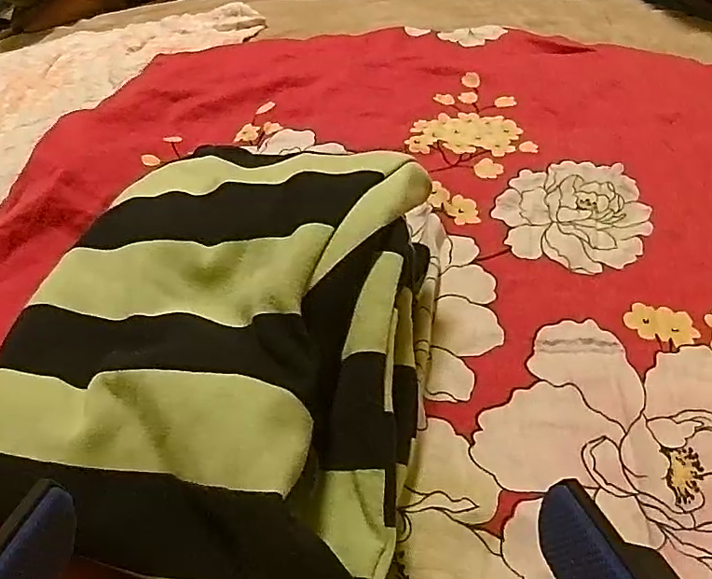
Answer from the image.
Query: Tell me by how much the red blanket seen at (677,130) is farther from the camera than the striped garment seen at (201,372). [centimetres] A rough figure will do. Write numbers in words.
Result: twenty centimetres
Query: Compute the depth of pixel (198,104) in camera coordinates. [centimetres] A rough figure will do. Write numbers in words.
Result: fifty centimetres
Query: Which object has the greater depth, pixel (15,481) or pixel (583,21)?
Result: pixel (583,21)
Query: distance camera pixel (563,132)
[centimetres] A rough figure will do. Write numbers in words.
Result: forty-one centimetres
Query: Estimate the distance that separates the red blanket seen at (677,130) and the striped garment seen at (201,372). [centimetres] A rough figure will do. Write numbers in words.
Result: forty-one centimetres
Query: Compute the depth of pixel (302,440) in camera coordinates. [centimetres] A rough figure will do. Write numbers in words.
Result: eighteen centimetres
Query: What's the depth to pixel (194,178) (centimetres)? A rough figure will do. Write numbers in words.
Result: thirty-one centimetres
